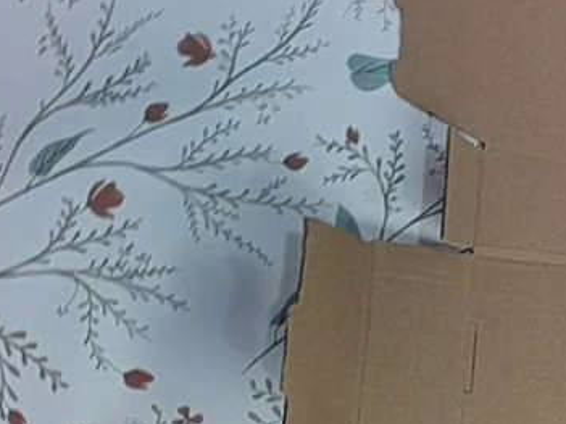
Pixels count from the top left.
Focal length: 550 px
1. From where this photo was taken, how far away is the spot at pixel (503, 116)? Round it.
25 cm
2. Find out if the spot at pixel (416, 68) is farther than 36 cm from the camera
no
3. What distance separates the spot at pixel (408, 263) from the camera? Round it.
23 cm
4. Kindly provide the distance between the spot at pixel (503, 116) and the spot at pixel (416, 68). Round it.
5 cm
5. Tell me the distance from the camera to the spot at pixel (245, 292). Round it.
22 cm
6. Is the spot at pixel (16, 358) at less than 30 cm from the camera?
yes
